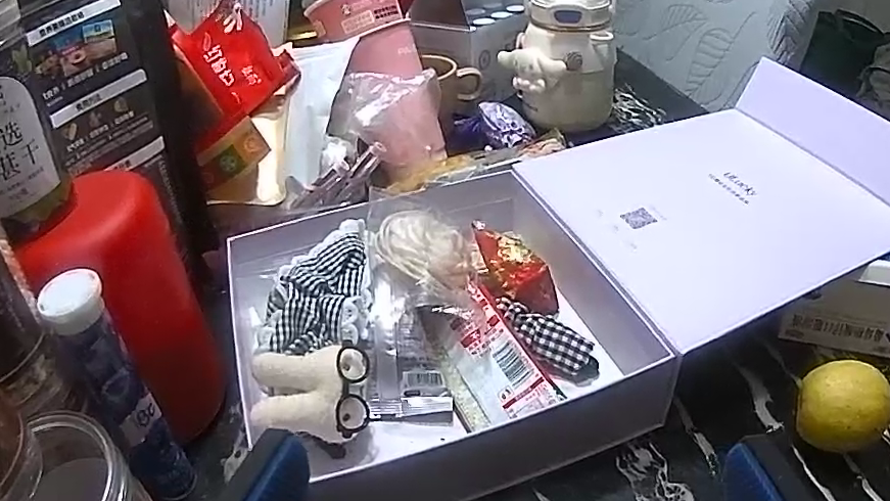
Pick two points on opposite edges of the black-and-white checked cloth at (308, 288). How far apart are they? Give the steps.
Real size ≈ 5.6 cm
Opposite edges: (271, 288), (366, 288)
Size in pixels = 366 - 271 = 95 px
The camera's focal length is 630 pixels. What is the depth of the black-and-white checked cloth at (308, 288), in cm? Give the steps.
Depth = focal length * real size / size in pixels = 630 * 5.6 / 95 = 37.1 cm
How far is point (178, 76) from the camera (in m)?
0.372
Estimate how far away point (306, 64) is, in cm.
50.2
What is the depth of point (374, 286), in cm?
36.9
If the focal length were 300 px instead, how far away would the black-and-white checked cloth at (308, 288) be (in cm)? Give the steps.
Depth = focal length * real size / size in pixels = 300 * 5.6 / 95 = 17.7 cm
